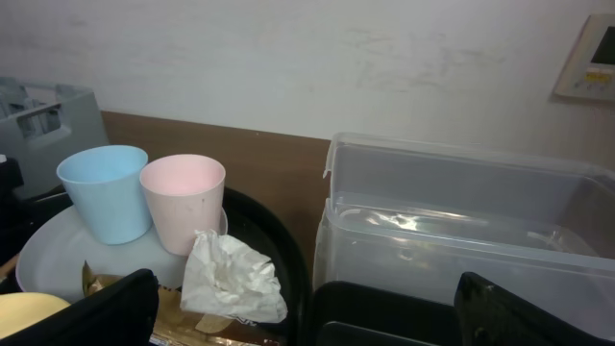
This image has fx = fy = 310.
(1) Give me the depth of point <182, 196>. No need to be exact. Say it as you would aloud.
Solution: Two hundred sixty-four millimetres
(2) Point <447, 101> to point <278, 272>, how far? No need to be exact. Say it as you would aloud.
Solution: Four hundred forty millimetres
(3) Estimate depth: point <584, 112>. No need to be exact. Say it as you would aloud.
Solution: Five hundred thirty-four millimetres
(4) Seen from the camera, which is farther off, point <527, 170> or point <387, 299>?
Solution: Point <527, 170>
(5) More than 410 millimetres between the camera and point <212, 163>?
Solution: No
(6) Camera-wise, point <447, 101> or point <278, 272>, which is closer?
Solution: Point <278, 272>
